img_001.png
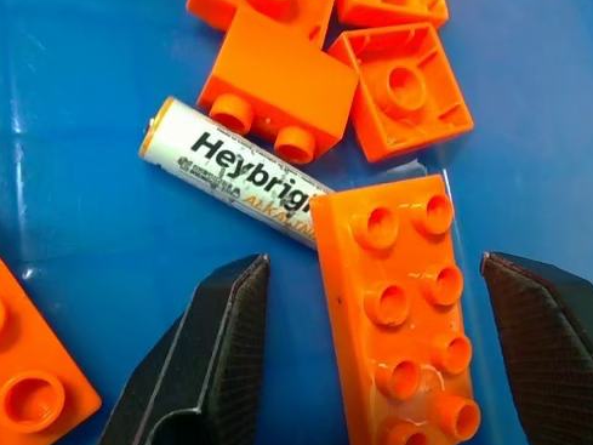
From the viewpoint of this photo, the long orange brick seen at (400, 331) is 9.8 cm away.
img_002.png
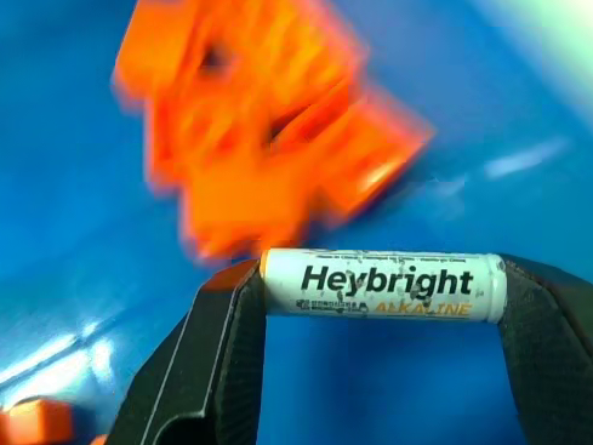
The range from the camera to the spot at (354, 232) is 13.9 cm.
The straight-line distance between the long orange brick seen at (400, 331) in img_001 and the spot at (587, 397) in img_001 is 4.0 cm.
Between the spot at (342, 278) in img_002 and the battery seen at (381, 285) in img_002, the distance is 0.8 cm.
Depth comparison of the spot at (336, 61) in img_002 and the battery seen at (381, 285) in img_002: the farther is the spot at (336, 61) in img_002.
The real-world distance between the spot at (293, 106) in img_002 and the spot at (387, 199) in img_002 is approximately 4.0 cm.
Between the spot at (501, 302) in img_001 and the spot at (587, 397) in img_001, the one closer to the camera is the spot at (587, 397) in img_001.
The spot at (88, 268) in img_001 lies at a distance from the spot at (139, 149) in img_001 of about 2.6 cm.
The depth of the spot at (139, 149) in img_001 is 9.9 cm.
